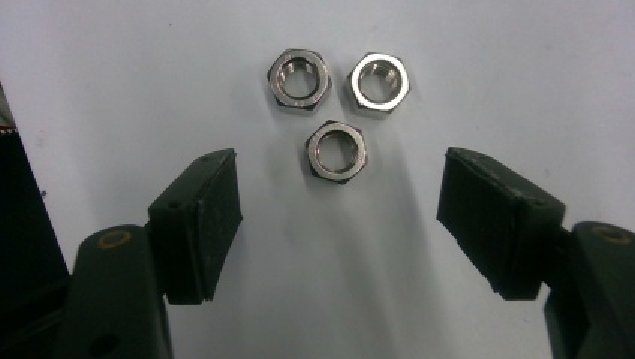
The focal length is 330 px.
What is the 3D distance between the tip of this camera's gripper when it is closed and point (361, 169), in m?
0.018

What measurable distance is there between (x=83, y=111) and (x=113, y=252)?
0.087 metres

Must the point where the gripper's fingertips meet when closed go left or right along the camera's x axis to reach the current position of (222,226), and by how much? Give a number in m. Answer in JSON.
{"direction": "left", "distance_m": 0.035}

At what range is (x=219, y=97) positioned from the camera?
12.5cm

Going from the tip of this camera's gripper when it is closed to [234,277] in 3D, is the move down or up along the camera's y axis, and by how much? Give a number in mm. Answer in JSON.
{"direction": "down", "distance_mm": 31}

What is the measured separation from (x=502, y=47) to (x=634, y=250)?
92 mm

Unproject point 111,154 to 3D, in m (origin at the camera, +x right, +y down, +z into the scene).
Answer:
(-0.079, -0.009, 0.125)

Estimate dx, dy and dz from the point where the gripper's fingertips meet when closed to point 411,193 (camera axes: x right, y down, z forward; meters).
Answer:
(0.027, -0.001, 0.012)

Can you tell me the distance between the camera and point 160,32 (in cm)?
12.5

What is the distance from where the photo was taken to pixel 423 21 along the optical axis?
0.125 meters

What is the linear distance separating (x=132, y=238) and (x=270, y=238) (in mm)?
59

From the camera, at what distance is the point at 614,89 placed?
0.126 metres

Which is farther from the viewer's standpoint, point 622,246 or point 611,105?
point 611,105

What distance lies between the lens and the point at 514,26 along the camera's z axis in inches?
4.95

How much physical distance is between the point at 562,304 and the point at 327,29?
4.39 inches

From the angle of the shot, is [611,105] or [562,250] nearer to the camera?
[562,250]

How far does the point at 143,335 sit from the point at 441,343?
0.367 feet

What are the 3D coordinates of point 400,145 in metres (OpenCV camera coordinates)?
(0.032, -0.013, 0.125)

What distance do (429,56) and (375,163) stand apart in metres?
0.047

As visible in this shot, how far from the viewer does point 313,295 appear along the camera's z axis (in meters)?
0.123

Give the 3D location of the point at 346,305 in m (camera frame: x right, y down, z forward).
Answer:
(0.011, 0.048, 0.123)

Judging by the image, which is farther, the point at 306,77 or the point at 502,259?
the point at 306,77

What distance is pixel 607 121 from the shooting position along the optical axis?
0.412ft

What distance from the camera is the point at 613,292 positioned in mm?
52

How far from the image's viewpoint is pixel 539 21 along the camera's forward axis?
4.95 inches
